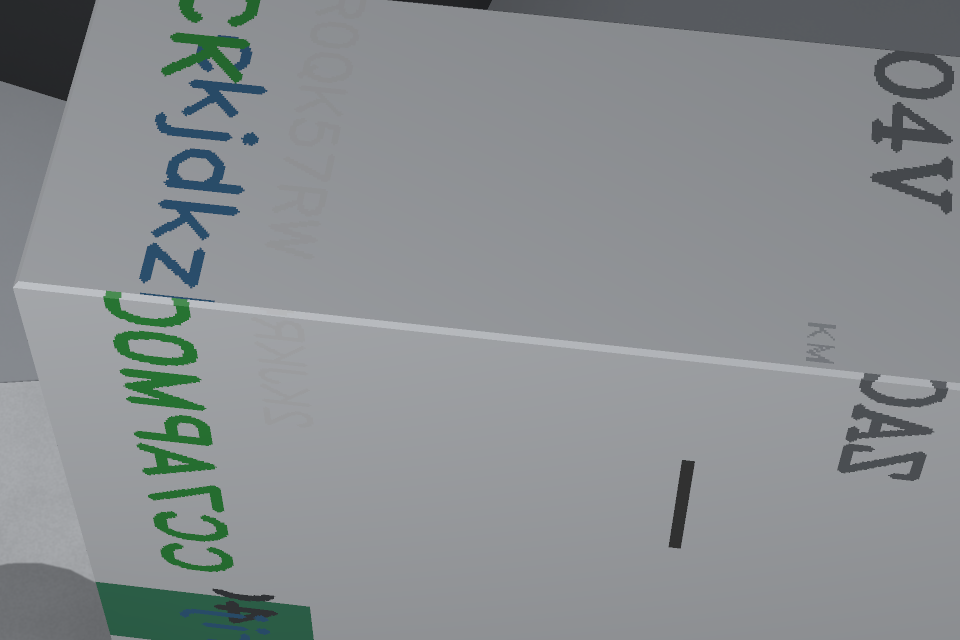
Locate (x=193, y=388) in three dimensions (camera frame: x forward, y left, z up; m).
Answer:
(0.382, 0.047, -0.011)

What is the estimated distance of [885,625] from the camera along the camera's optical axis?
1.378 ft

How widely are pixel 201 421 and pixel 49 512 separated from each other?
14.1 centimetres

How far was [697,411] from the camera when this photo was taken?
1.209ft

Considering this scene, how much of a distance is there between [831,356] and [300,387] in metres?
0.086

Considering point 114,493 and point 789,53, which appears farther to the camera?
point 114,493

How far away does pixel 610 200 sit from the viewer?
373 millimetres

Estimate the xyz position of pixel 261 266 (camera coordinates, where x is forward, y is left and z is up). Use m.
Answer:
(0.365, 0.034, 0.008)

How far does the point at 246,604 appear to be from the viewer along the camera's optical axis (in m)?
0.446

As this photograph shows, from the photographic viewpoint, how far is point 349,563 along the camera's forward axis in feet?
1.398

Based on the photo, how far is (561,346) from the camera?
35.8cm

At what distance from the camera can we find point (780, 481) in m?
0.383

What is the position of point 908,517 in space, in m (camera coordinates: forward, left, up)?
(0.387, -0.071, -0.033)

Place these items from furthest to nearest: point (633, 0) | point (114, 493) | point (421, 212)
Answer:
point (633, 0), point (114, 493), point (421, 212)

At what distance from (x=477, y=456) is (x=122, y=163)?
7.6 centimetres

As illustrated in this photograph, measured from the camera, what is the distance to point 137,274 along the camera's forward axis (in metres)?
0.364

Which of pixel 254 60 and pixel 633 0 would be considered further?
pixel 633 0

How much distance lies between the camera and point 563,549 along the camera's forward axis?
16.20 inches

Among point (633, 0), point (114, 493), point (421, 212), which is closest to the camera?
point (421, 212)

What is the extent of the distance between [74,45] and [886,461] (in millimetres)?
266

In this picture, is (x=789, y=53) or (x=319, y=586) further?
(x=319, y=586)

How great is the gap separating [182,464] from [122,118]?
2.46 inches

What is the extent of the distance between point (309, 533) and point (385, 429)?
0.137ft
